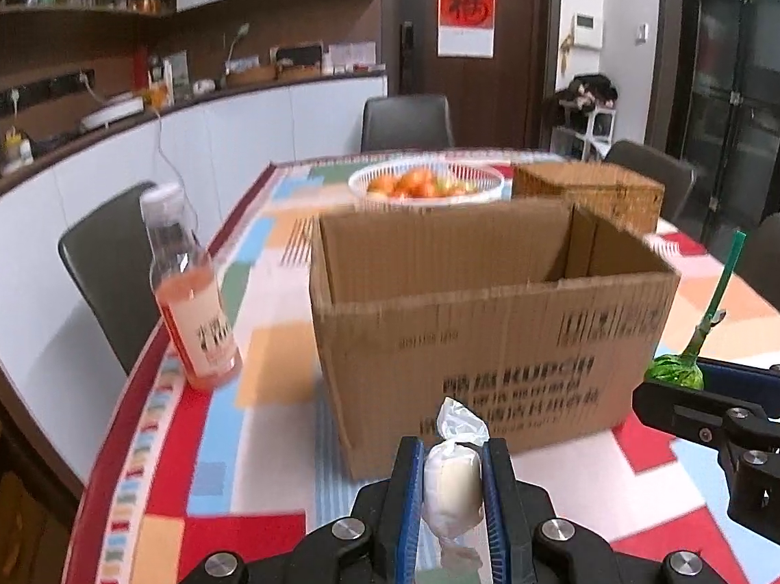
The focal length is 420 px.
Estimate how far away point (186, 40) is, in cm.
145.9
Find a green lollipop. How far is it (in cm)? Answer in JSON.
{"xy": [668, 368], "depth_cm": 15.1}
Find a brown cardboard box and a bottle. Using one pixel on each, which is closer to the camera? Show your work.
Brown cardboard box: at (531, 312), depth ≈ 23.1 cm
Bottle: at (181, 278), depth ≈ 30.3 cm
Compare the depths: 23.1 < 30.3
Closer to the camera: brown cardboard box
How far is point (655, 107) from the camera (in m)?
1.632
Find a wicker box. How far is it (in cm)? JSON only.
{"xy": [629, 198], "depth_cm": 64.7}
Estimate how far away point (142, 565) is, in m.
0.213
